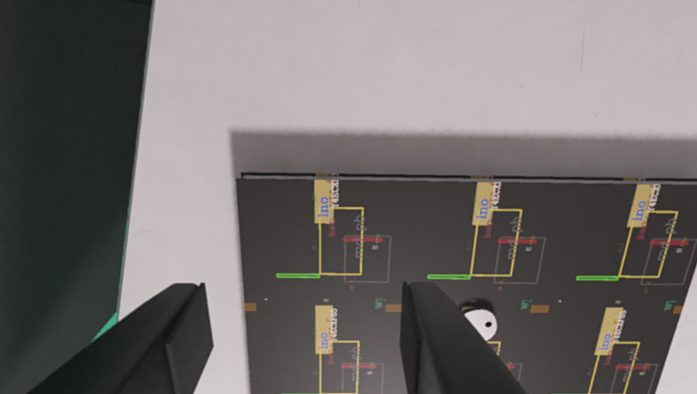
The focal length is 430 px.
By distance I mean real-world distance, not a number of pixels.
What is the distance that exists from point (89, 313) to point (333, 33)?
1043 millimetres

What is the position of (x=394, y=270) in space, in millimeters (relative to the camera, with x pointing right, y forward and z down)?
(24, 225, 39)

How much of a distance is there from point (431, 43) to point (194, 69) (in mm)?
112

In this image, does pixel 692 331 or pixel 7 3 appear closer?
pixel 692 331

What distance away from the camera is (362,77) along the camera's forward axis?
205mm

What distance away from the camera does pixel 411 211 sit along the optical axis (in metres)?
0.215

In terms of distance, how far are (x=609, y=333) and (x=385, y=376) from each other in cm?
12.8

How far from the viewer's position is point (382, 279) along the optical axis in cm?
22.7

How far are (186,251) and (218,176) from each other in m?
0.048

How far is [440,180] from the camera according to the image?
0.217 m

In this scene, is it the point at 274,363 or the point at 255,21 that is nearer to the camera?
the point at 255,21

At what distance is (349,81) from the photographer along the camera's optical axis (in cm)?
20.5

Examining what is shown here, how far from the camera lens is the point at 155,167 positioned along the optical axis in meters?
0.217

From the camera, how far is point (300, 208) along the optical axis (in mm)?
213

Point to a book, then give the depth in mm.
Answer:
(485, 244), 221 mm

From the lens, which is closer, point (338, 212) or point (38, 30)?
point (338, 212)

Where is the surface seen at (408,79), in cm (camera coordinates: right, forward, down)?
(2.9, 20.5, -5.6)

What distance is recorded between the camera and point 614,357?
246mm
